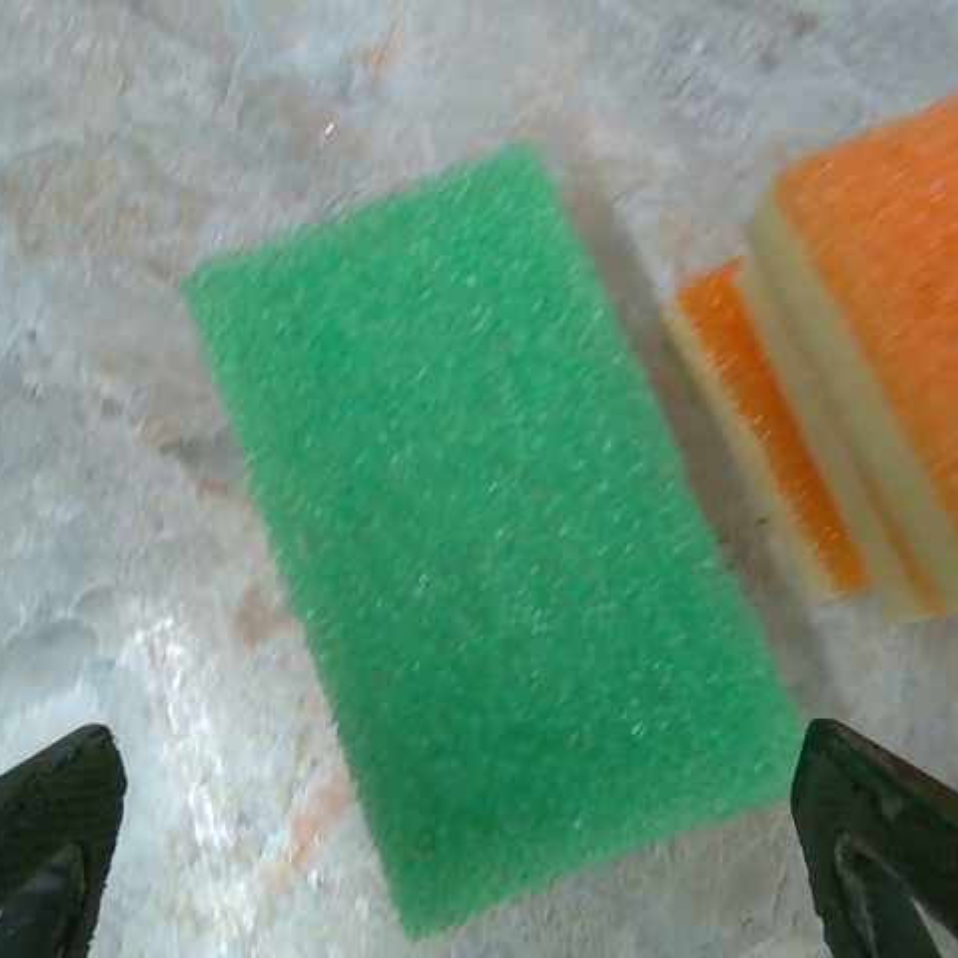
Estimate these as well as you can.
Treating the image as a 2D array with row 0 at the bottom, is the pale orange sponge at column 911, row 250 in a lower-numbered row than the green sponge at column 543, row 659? no
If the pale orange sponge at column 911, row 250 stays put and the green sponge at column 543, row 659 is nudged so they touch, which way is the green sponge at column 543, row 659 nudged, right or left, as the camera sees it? right
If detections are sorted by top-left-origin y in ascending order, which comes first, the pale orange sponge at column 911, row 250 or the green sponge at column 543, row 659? the pale orange sponge
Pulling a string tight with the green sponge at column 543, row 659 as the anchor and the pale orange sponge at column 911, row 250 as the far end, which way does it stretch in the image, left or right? right
